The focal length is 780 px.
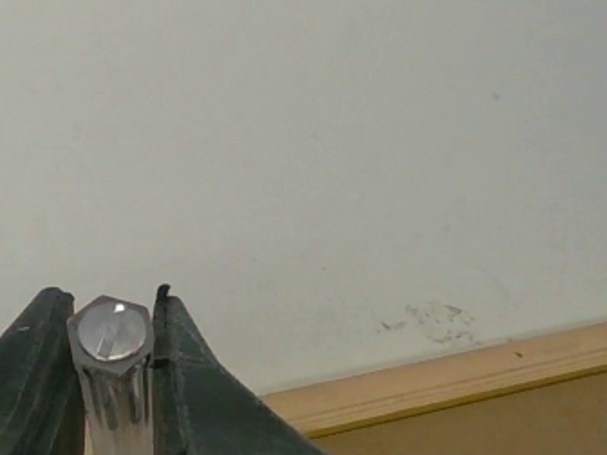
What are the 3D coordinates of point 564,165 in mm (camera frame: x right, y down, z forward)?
(115, -29, 386)

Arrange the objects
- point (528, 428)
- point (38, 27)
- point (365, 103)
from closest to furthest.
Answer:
point (528, 428) → point (38, 27) → point (365, 103)

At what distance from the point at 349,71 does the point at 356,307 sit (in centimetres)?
12.6

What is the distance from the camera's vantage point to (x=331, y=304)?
309 mm

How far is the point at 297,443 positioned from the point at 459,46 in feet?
1.177

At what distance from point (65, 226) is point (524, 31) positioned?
26.6 cm

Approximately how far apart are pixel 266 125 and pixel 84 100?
3.18 inches

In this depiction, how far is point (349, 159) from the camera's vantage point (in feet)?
1.152

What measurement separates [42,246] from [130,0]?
144 millimetres

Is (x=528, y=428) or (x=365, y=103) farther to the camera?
(x=365, y=103)

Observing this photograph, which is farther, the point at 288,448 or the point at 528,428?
the point at 528,428

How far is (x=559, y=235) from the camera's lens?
0.361m

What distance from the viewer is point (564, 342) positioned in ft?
1.032

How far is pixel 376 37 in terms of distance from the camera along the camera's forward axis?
400 mm

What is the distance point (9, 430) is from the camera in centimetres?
7.7

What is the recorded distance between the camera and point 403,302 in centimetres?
31.9

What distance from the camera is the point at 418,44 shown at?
40.4cm

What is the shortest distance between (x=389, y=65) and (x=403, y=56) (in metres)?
0.012

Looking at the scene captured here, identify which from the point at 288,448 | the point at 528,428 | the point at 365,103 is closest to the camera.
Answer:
the point at 288,448

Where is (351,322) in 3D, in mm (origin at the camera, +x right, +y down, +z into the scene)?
(16, 36, 307)

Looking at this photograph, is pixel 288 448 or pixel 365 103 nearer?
pixel 288 448

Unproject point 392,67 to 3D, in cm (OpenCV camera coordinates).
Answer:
(4.0, -7.7, 39.1)

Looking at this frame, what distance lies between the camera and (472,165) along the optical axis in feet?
1.214
